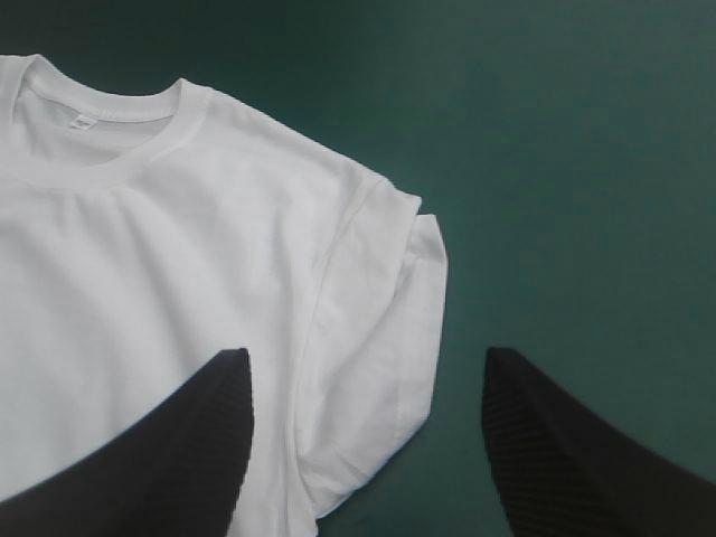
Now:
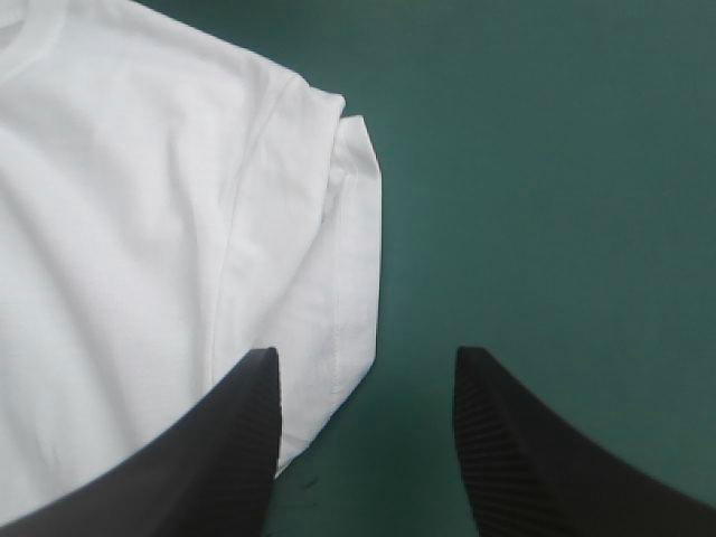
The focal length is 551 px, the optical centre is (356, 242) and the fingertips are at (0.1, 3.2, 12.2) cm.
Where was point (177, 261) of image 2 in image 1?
[274, 313]
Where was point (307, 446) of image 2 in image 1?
[367, 482]
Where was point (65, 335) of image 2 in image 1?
[172, 364]
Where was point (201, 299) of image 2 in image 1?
[292, 345]
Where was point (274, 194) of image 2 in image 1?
[358, 268]
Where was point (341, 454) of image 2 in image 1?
[396, 493]
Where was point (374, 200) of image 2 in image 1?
[439, 281]
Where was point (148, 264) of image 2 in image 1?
[249, 313]
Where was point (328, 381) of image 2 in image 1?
[391, 426]
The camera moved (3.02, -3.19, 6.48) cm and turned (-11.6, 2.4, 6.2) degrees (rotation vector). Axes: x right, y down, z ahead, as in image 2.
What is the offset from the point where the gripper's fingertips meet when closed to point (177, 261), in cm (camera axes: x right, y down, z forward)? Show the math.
Match in image 1: (274, 313)
Lens distortion: small
Corrected for the turn = (274, 313) rotated by (11.6, -2.4, -6.2) degrees = (253, 211)
Shift in x = 253 - 177 = 76 px
Pixels from centre = 253 - 356 = -103 px
Depth = (focal length × move right - pixels from centre × move ahead) / shift = (551 × 3.02 - (-103) × 6.48) / 76 = (1664.02 - (-667.44)) / 76 = 2331.46 / 76 = 30.7 cm
Right of the camera = (x - centre x) × depth / focal length = (177 - 356) × 30.7 / 551 = -10.0 cm
Down from the camera = (y - centre y) × depth / focal length = (261 - 242) × 30.7 / 551 = 1.1 cm
From the fingertips = (right, down, depth) - fingertips = (-10.0, 1.1, 30.7) - (0.1, 3.2, 12.2) = (-10.1, -2.1, 18.5) cm
Between the fingers? no
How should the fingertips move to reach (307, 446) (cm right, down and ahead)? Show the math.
Match in image 1: (367, 482)
Lens distortion: small
Corrected for the turn = (367, 482) rotated by (11.6, -2.4, -6.2) degrees = (362, 357)
Shift in y = 357 - 446 = -89 px
Pixels from centre = 357 - 242 = 115 px
Depth = (focal length × move down - pixels from centre × move ahead) / shift = (551 × (-3.19) - 115 × 6.48) / (-89) = (-1757.69 - 745.2) / (-89) = -2502.89 / (-89) = 28.1 cm
Right of the camera = (x - centre x) × depth / focal length = (307 - 356) × 28.1 / 551 = -2.5 cm
Down from the camera = (y - centre y) × depth / focal length = (446 - 242) × 28.1 / 551 = 10.4 cm
From the fingertips = (right, down, depth) - fingertips = (-2.5, 10.4, 28.1) - (0.1, 3.2, 12.2) = (-2.6, 7.2, 15.9) cm
Between the fingers? no
